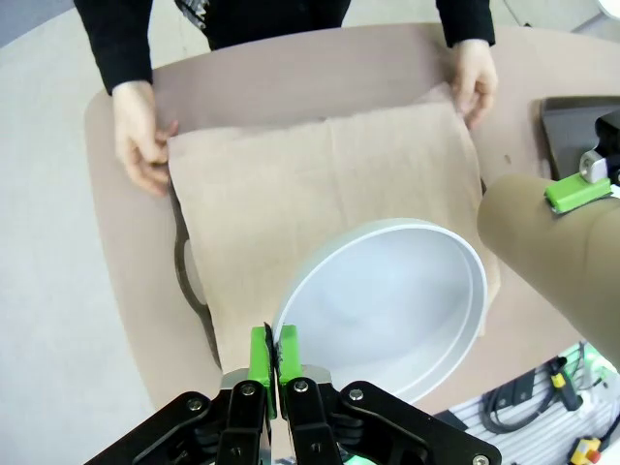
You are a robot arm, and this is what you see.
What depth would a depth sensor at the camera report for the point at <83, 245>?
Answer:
Roughly 126.2 cm.
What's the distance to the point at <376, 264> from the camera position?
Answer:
The depth is 16.6 cm.
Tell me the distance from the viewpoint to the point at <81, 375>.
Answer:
About 127.2 cm from the camera.
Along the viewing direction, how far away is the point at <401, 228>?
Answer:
Its depth is about 14.0 cm.
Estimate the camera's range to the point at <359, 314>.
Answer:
Close to 17.6 cm.
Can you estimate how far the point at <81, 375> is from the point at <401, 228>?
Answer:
approx 164.3 cm
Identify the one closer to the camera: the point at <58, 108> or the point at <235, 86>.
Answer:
It's the point at <235, 86>.
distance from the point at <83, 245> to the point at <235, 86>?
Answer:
Around 117.7 cm.
